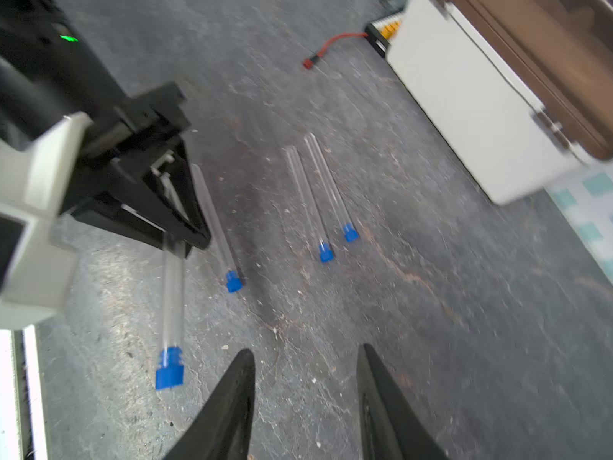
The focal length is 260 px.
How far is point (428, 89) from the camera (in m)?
0.419
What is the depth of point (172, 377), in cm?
14.7
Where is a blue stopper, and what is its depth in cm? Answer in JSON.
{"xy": [169, 374], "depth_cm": 14.7}
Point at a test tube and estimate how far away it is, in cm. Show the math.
Pixel: (294, 160)
Opposite edges: (290, 146), (328, 261)
Size in pixels = √((328 − 290)² + (261 − 146)²) = 121 px
Physical size ≈ 16.4 cm
Distance = focal length × physical size / size in pixels = 260 × 16.4 / 121 = 35.2 cm
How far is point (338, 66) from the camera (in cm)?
45.1
